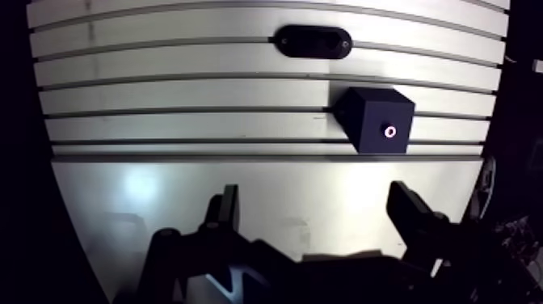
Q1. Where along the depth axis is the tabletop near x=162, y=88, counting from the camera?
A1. Close to 42.5 centimeters.

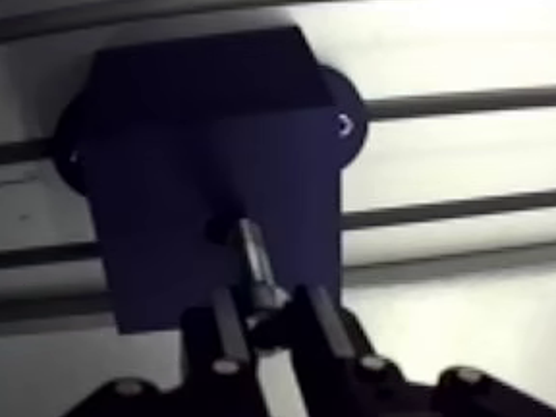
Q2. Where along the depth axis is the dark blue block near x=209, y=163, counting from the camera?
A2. Close to 20.9 centimeters.

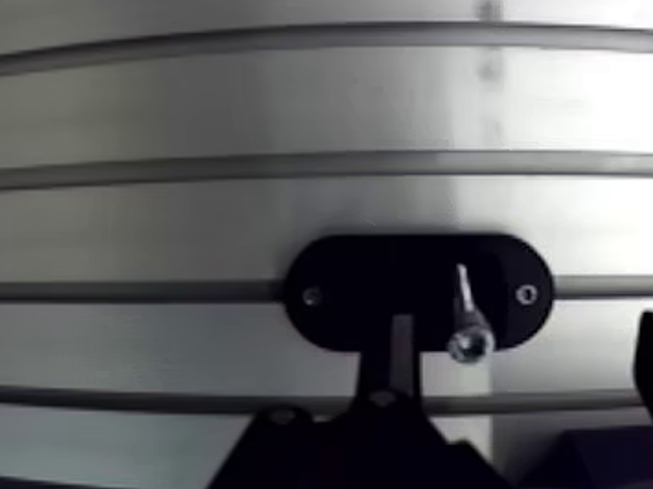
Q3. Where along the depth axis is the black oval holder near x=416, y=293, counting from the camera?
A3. Close to 26.6 centimeters.

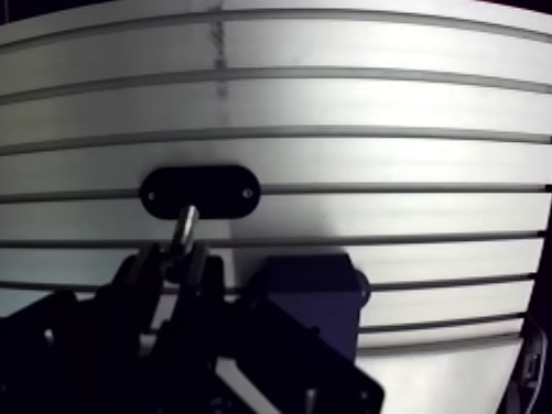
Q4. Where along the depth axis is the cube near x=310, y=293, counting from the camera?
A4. Close to 32.1 centimeters.

